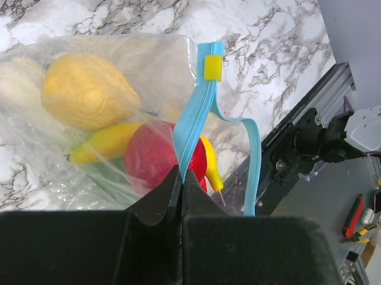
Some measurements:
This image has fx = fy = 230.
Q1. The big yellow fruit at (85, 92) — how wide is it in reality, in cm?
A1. 9.1 centimeters

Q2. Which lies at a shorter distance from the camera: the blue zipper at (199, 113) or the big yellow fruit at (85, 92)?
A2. the blue zipper

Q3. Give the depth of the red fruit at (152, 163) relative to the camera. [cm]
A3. 18.1 centimeters

